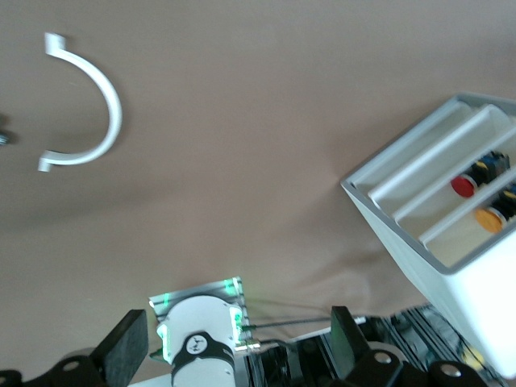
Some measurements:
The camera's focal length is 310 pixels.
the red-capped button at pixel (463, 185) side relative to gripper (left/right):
right
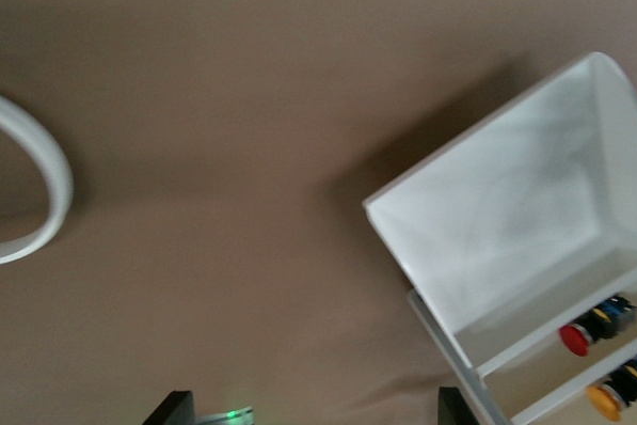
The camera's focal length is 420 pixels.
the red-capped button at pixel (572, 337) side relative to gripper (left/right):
right
